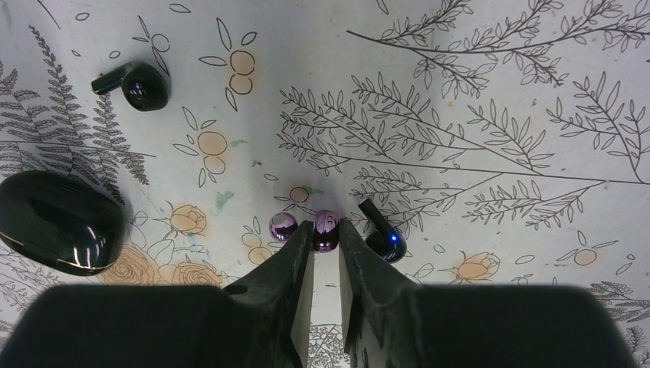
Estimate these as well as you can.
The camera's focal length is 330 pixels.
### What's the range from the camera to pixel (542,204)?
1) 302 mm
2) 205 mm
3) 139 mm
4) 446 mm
3) 139 mm

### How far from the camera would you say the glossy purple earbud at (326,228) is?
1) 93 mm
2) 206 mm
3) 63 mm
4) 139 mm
4) 139 mm

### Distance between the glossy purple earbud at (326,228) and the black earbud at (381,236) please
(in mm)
25 mm.

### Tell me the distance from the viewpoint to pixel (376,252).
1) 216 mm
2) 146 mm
2) 146 mm

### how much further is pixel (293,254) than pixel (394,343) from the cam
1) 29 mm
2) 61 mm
2) 61 mm

